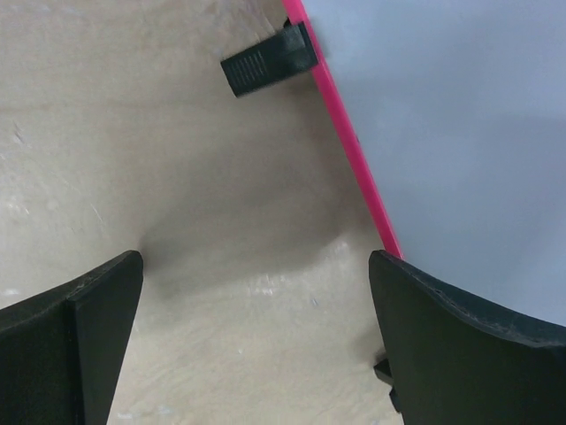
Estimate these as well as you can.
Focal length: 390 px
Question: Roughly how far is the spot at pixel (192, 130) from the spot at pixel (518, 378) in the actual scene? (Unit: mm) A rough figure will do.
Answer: approx. 122 mm

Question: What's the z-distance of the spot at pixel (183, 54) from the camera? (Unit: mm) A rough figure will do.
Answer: approx. 136 mm

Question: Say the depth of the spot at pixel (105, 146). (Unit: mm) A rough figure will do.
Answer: approx. 137 mm

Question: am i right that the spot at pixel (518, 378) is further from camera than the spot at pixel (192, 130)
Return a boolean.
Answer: false

